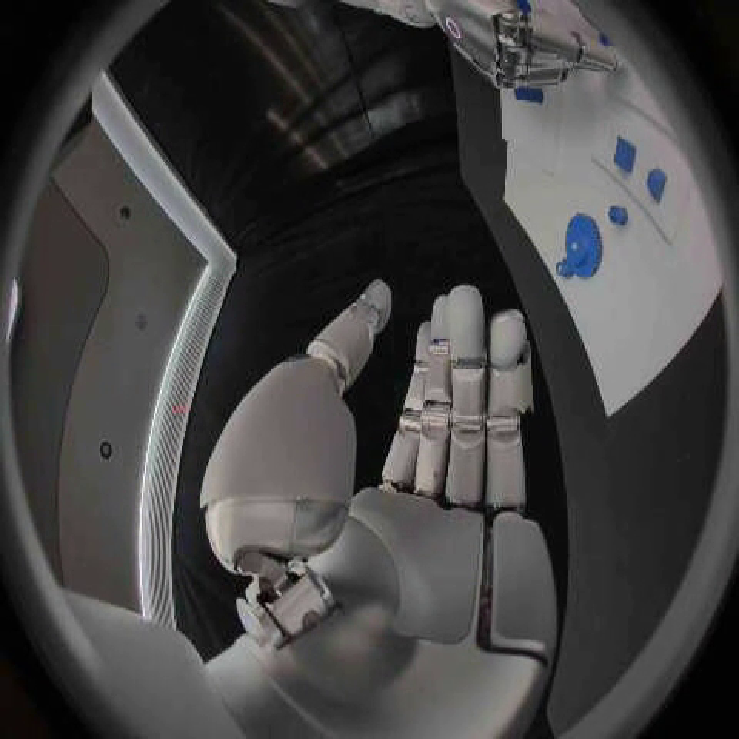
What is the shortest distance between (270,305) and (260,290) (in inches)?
7.71

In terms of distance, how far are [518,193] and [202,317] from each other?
1803 mm

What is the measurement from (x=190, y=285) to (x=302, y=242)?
2.965ft

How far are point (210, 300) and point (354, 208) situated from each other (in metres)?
1.209

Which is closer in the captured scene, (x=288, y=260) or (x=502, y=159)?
(x=502, y=159)

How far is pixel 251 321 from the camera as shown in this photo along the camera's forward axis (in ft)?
3.698

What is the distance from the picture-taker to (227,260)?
141.3cm

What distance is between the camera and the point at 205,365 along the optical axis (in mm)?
1243

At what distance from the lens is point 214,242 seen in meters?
1.284

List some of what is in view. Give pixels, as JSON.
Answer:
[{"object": "board", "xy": [678, 294]}]

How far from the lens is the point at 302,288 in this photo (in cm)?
101.9

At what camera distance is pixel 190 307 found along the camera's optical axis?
1.139m

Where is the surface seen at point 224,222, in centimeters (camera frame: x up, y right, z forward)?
(100.5, -126.1, 134.7)

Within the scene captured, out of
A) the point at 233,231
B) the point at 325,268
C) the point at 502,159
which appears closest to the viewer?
the point at 502,159

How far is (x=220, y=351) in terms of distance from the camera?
1.191 meters

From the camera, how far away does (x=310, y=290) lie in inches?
39.01

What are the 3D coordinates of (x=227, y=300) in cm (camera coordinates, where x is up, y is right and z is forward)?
(42.6, -112.5, 136.2)

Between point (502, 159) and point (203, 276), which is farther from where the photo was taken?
point (203, 276)
